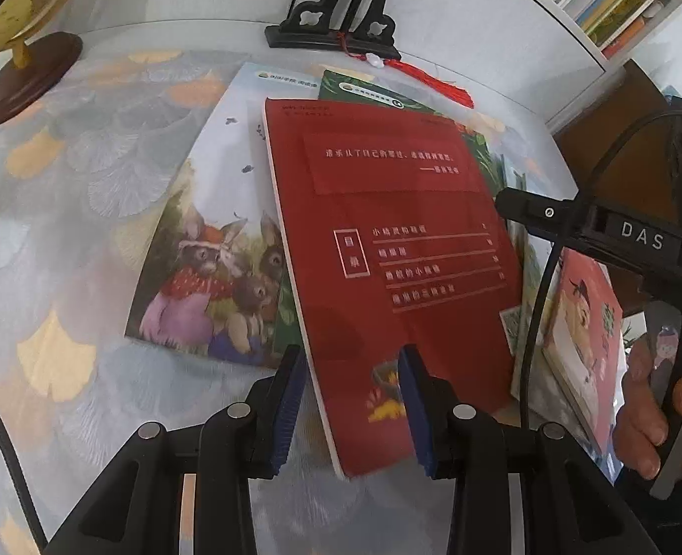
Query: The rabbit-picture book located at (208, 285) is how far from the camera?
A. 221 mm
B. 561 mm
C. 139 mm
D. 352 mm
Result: C. 139 mm
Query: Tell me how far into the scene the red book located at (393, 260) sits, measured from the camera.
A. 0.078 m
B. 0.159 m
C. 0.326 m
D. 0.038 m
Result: B. 0.159 m
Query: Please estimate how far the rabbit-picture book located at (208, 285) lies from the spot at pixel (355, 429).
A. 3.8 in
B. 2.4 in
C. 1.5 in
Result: A. 3.8 in
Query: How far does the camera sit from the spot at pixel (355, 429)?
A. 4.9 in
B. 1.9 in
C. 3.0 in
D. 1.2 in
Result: A. 4.9 in
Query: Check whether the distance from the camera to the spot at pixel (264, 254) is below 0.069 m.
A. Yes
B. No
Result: B. No
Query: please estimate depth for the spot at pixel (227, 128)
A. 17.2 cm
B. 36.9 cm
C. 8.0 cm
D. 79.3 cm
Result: A. 17.2 cm
